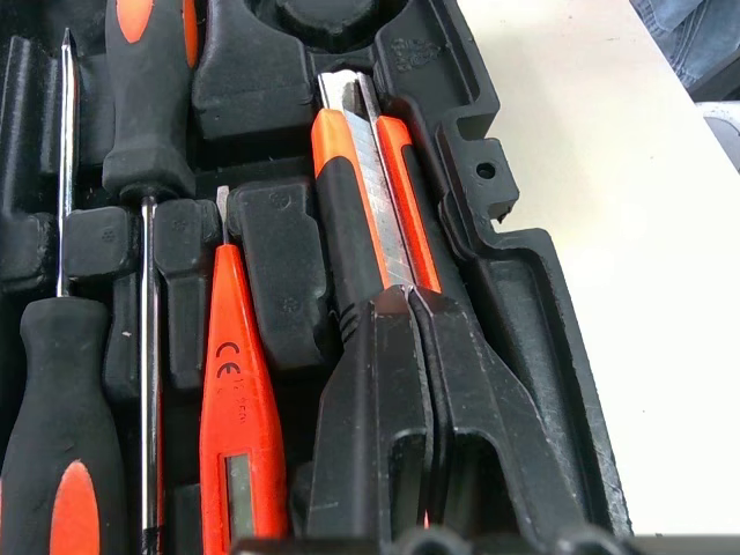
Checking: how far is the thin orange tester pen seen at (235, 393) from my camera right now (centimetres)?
10.1 cm, roughly.
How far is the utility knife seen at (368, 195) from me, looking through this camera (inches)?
It's roughly 4.7 in from the lens.
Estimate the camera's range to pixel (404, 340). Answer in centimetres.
Maybe 7.3 cm.
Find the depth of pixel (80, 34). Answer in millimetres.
Roughly 149 mm.
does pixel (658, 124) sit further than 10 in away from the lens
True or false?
False
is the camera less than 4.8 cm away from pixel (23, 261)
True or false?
False
